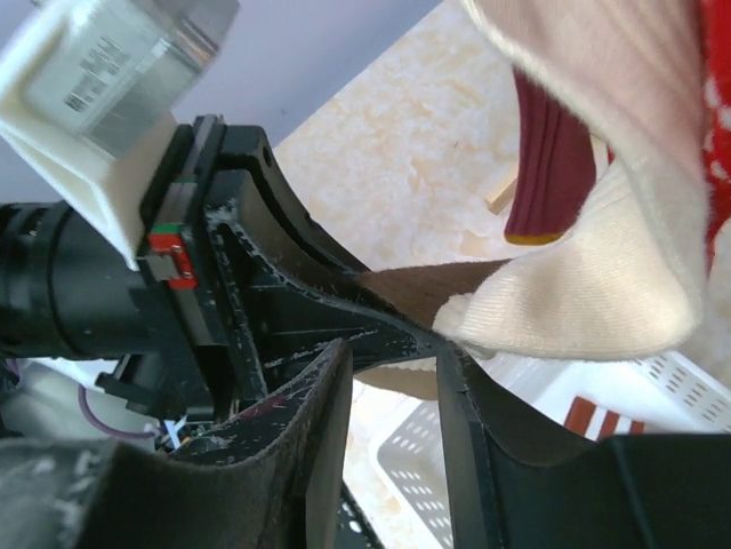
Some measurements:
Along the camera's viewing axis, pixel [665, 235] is 106 mm out.
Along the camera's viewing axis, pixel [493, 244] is 491 mm out.
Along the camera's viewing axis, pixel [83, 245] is 164 mm out.
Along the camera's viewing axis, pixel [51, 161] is 118 mm out.
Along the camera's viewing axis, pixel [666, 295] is 114 mm out.
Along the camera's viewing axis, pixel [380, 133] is 621 mm out.
